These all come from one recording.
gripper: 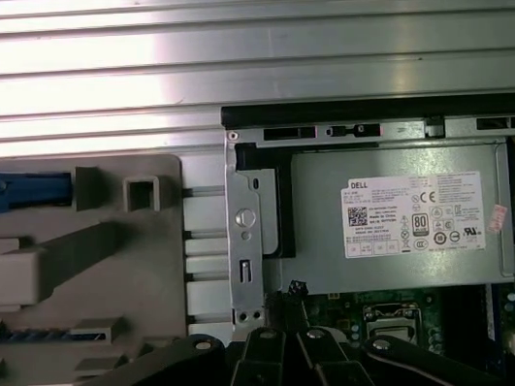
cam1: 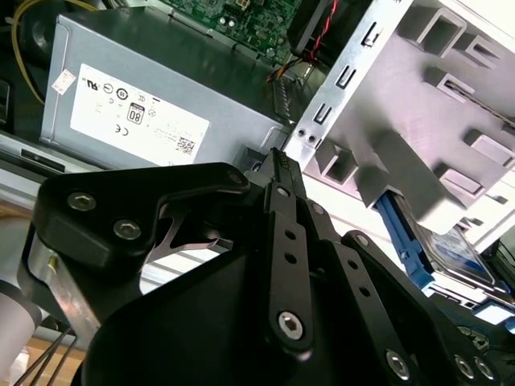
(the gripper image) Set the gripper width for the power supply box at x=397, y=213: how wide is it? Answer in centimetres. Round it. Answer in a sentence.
The power supply box at x=397, y=213 is roughly 8 centimetres across.
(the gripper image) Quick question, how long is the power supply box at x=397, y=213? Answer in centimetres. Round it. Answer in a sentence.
At full length, the power supply box at x=397, y=213 measures close to 11 centimetres.
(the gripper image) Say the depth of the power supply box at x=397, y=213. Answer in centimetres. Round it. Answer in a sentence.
Along the camera's viewing axis, the power supply box at x=397, y=213 is 21 centimetres out.
